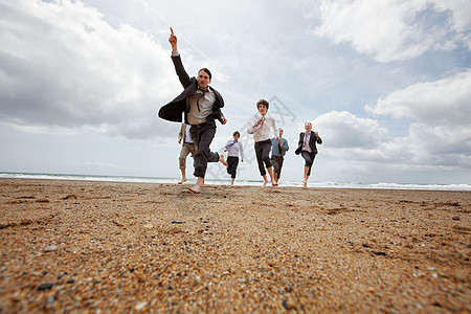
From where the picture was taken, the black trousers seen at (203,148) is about 342 centimetres away.
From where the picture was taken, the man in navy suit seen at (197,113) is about 340 centimetres away.
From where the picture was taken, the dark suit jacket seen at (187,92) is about 316 centimetres away.
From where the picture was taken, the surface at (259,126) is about 495 centimetres away.
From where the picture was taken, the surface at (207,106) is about 340 centimetres away.
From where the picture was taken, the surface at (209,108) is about 343 centimetres away.
